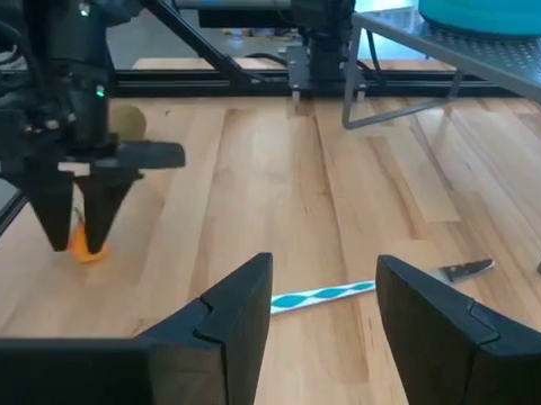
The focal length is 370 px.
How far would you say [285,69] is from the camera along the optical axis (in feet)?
2.158

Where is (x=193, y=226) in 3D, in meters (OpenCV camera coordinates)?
(-0.077, 0.025, 0.377)

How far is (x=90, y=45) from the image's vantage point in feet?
0.962

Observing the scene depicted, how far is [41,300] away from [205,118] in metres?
0.330

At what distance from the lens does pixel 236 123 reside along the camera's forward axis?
1.775 ft

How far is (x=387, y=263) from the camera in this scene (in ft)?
0.312

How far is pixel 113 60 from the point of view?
666 mm

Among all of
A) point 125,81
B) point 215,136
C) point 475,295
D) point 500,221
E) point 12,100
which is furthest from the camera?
point 125,81

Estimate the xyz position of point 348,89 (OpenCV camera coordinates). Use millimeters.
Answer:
(107, -153, 489)

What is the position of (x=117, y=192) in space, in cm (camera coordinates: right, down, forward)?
(-13.1, -0.8, 32.6)

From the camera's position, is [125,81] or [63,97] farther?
[125,81]

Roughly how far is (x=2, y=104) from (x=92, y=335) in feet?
0.569

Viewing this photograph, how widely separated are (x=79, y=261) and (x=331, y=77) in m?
0.451

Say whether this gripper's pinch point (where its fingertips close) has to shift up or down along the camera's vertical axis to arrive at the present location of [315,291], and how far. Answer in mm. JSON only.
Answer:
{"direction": "down", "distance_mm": 55}

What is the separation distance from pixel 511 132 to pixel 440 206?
0.769 ft

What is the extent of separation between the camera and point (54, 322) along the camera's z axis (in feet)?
0.977

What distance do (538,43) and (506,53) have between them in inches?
2.21

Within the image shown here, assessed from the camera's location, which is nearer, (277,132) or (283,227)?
(283,227)

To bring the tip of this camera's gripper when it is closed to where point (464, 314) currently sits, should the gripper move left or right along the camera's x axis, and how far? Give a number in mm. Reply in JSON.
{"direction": "right", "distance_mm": 17}

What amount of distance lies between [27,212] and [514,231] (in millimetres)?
508

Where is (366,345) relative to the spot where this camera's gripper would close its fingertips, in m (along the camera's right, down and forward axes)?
(0.054, 0.090, 0.163)

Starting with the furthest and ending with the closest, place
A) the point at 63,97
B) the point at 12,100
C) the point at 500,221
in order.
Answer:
the point at 500,221, the point at 63,97, the point at 12,100

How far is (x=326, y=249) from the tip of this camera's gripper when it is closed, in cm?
24.3

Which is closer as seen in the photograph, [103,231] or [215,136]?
[103,231]

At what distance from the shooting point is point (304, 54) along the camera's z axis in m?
0.686

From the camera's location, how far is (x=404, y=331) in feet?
0.272

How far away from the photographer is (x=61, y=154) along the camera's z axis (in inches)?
11.40
